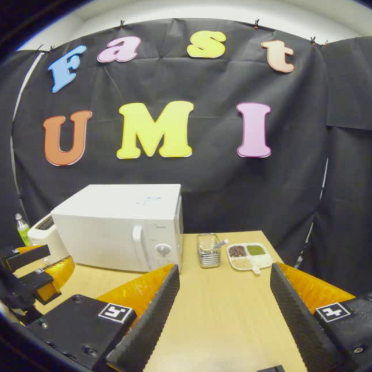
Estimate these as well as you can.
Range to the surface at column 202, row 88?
0.754 meters.
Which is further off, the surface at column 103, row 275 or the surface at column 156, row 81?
The surface at column 156, row 81.
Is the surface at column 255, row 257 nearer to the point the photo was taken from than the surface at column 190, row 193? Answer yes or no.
Yes.
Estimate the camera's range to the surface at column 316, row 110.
0.718 meters.
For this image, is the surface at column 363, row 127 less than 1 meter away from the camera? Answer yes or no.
Yes.
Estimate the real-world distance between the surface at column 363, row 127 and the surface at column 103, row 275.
1.263 meters.
